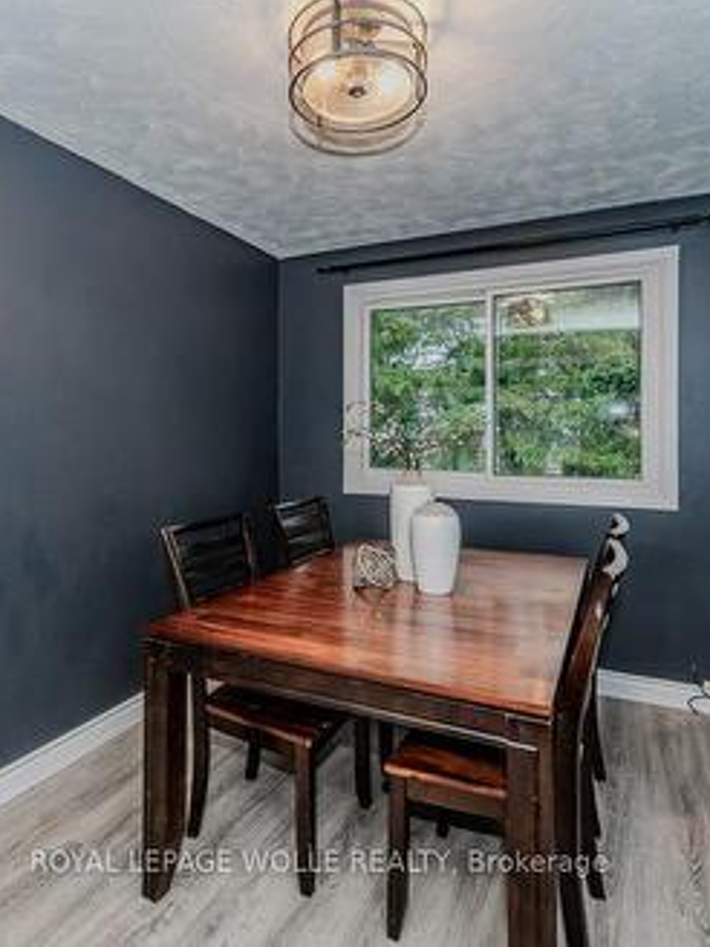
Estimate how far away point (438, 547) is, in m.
2.055
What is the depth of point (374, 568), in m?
2.139
